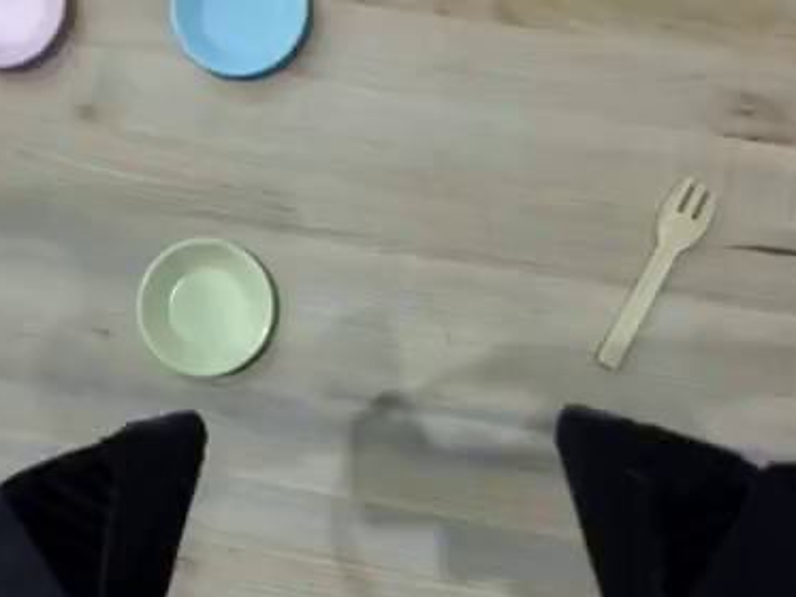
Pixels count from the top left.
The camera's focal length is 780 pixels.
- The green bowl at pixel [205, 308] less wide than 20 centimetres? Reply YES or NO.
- YES
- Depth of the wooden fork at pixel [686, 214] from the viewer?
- 43.1 centimetres
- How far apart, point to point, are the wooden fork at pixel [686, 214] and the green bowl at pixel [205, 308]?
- 27.5 centimetres
